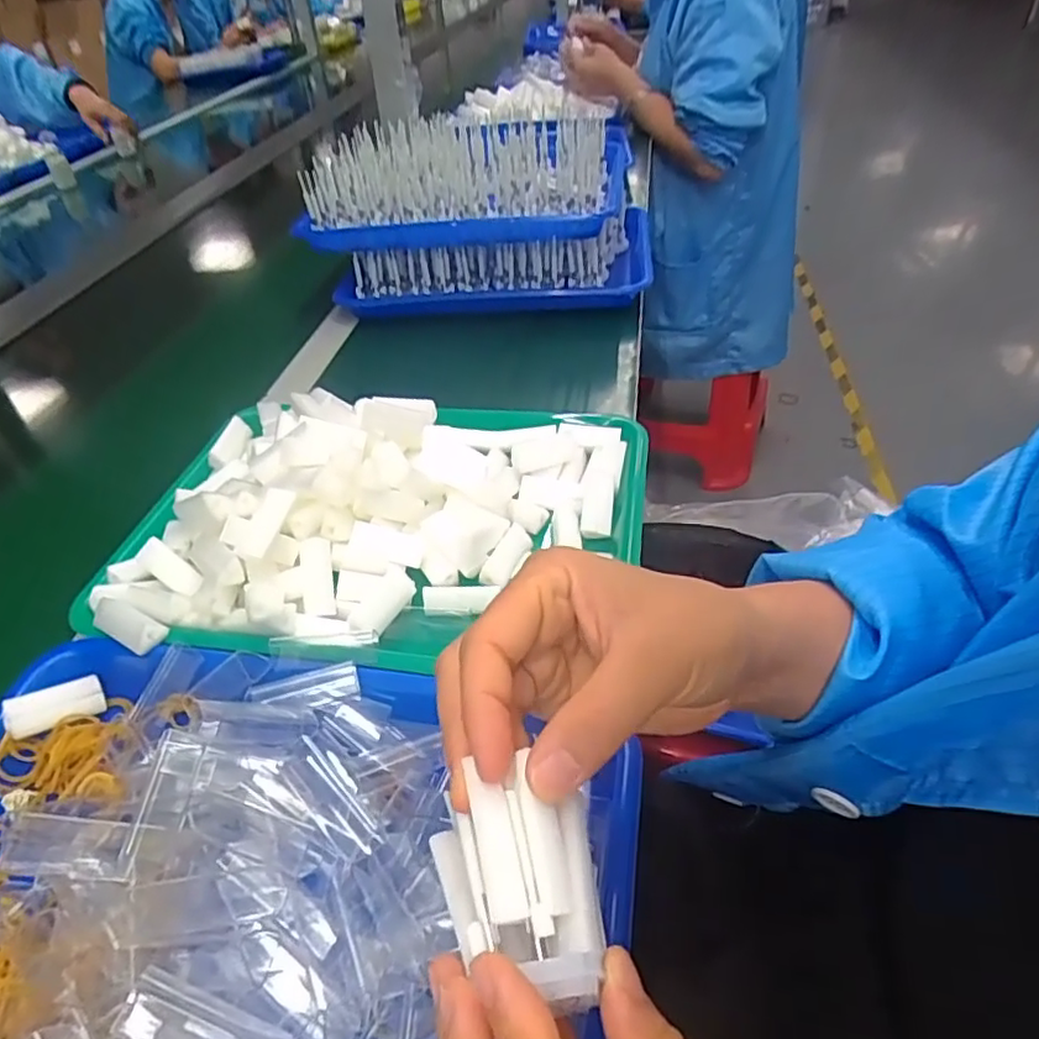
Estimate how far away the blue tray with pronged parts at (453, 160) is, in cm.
75.2
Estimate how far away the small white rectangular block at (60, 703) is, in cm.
37.1
